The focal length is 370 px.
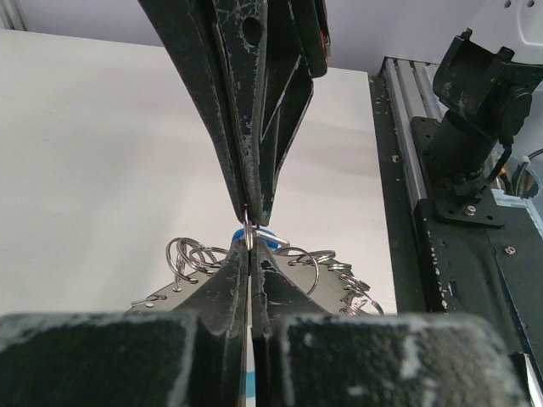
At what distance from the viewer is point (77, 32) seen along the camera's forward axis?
708mm

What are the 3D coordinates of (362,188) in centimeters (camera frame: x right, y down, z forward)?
(10.4, -1.7, 42.6)

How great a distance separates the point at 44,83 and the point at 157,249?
0.38m

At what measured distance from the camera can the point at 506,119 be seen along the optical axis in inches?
14.04

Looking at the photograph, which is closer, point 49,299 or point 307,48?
point 307,48

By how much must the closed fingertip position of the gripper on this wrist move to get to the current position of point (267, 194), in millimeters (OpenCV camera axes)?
(7, -22, 10)

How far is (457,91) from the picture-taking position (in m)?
0.37

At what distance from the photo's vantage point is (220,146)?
0.501ft

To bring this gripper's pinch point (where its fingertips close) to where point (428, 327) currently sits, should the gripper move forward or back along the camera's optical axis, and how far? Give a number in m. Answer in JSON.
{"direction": "back", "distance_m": 0.115}

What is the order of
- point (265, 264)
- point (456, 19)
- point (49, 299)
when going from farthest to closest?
point (456, 19)
point (49, 299)
point (265, 264)

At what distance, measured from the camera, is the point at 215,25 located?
134mm

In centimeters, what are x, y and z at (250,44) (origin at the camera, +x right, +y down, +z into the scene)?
(-0.8, -5.8, 13.2)

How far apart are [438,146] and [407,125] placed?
0.10 meters

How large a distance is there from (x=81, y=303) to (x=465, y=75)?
1.343 ft

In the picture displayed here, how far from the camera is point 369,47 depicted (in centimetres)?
67.6

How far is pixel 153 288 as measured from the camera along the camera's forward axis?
30.9 cm

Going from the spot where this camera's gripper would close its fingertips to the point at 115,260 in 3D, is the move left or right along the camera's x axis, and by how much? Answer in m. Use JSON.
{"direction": "left", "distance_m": 0.133}

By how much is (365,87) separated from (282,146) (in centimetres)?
48.3

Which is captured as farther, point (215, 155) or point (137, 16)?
point (137, 16)

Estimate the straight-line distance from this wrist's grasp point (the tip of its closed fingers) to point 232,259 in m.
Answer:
0.03

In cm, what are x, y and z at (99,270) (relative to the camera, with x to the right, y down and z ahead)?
(-15.3, 5.9, 31.7)

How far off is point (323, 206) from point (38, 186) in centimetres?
30.9

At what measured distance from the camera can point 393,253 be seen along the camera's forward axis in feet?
1.22

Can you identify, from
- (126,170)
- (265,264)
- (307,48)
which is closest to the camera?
(265,264)

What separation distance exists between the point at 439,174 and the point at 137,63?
0.50 metres

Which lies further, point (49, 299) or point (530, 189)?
point (530, 189)

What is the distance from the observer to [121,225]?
13.97 inches
